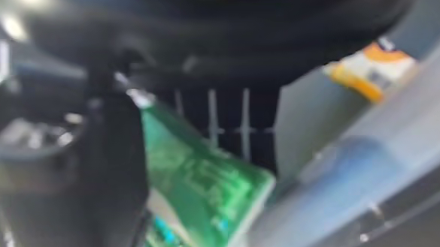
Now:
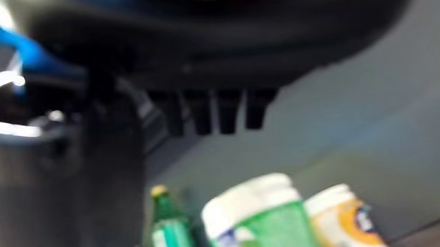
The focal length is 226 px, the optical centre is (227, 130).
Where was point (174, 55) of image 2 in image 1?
on the gripper
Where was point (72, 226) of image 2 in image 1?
on the gripper
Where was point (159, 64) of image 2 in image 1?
on the gripper
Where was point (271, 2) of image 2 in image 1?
on the gripper
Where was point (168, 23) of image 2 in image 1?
on the gripper
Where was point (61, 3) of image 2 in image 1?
on the gripper
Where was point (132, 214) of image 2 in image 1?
on the gripper
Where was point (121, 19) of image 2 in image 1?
on the gripper
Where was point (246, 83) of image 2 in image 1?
on the gripper
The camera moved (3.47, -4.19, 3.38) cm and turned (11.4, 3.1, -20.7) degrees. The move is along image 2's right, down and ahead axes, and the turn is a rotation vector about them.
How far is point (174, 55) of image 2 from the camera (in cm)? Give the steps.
Match in image 1: it moves with the camera, so can't triangulate
Depth ≈ 5.7 cm
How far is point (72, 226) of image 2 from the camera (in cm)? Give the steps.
Match in image 1: it moves with the camera, so can't triangulate
Depth ≈ 5.7 cm
